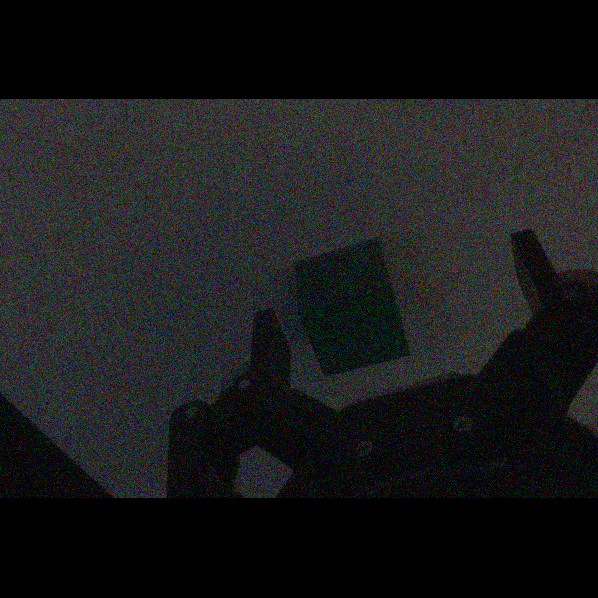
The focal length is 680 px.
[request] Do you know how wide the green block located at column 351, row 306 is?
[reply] about 5.0 centimeters
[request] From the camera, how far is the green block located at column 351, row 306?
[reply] about 35.3 centimeters
